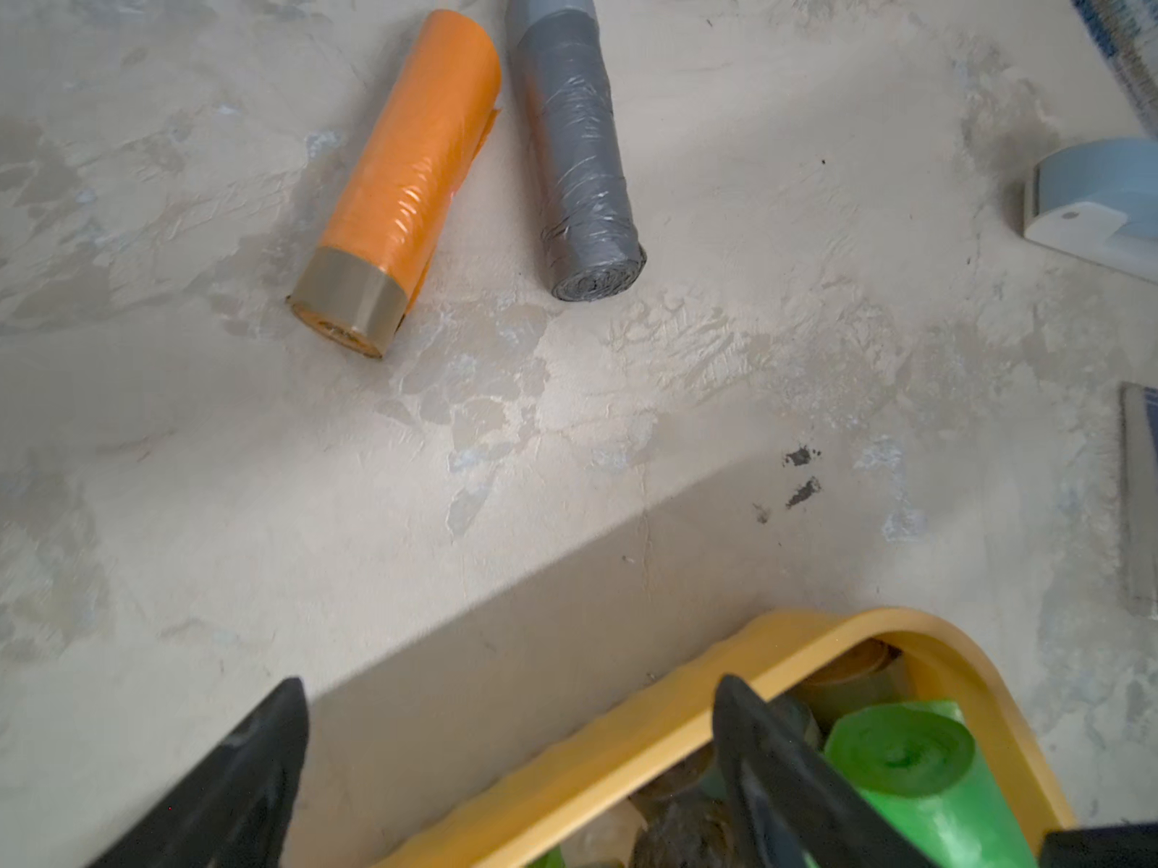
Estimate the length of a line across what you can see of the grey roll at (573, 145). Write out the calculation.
Actual size ~ 4.0 cm
Opposite edges: (531, 154), (616, 137)
Size in pixels = sqrt((616 - 531)**2 + (154 - 137)**2) = 87 px
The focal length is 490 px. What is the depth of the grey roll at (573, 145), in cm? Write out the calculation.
Distance = focal length * actual size / size in pixels = 490 * 4.0 / 87 = 22.5 cm
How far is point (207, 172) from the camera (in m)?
0.234
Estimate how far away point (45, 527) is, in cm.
20.8
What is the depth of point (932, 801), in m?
0.162
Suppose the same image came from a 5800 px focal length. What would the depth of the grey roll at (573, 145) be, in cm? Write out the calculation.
Distance = focal length * actual size / size in pixels = 5800 * 4.0 / 87 = 266.7 cm
